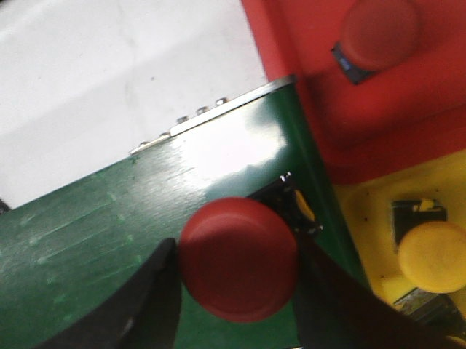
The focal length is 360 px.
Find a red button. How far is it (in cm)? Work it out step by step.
Pixel: (238, 251)
Opposite edges: (238, 198), (238, 321)
Size in pixels = 321 − 198 = 123 px
Real size ≈ 3.6 cm
Depth = focal length × real size ÷ size in pixels = 360 × 3.6 ÷ 123 = 10.5 cm
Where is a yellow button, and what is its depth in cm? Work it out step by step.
Pixel: (432, 247)
Opposite edges: (432, 222), (432, 291)
Size in pixels = 291 − 222 = 69 px
Real size ≈ 3.7 cm
Depth = focal length × real size ÷ size in pixels = 360 × 3.7 ÷ 69 = 19.3 cm
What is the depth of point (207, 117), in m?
0.214
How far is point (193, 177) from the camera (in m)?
0.222
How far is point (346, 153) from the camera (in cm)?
25.0
